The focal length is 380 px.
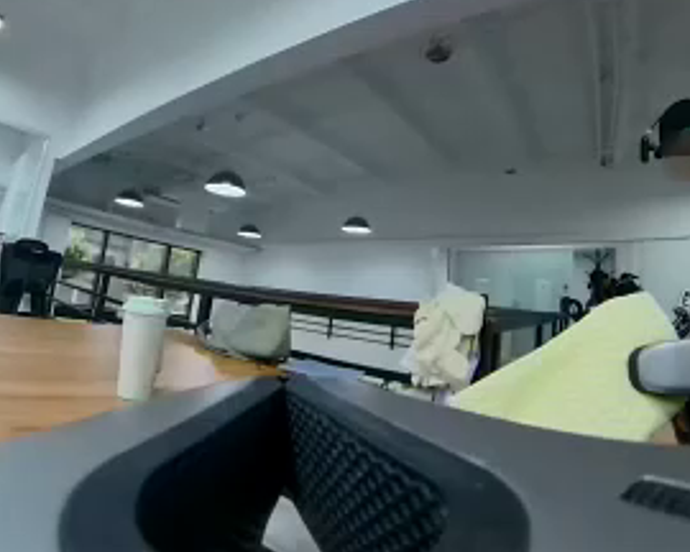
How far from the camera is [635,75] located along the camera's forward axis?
3.279 meters

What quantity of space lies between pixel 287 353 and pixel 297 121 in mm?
4576

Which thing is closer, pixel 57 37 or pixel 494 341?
pixel 494 341

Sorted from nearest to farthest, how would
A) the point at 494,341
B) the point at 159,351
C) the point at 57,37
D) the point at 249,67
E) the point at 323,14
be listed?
the point at 159,351
the point at 494,341
the point at 323,14
the point at 249,67
the point at 57,37

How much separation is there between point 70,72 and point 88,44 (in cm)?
42.7

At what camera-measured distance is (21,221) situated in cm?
348.9

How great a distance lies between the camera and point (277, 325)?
123.2 centimetres

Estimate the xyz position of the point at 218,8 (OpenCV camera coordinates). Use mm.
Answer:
(-833, -1792, 2101)

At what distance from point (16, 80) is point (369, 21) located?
426.5 cm

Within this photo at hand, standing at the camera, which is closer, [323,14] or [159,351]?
[159,351]

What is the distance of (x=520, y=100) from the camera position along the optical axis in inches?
165.65

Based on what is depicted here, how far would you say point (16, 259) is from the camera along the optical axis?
7.823 feet

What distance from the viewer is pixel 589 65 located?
3.329 metres

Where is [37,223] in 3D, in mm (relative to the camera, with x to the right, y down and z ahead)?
(-3504, -450, 3585)

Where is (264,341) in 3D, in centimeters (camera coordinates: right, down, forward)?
(-24.9, 21.0, 121.5)

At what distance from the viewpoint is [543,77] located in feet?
12.104

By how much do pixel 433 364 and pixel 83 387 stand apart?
0.849 m

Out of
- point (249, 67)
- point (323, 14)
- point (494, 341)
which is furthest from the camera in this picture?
point (249, 67)

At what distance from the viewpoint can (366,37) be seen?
1534mm

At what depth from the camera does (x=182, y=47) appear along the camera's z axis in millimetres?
2279

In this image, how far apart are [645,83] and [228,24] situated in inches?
168.71

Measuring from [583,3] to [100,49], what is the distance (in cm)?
518.2
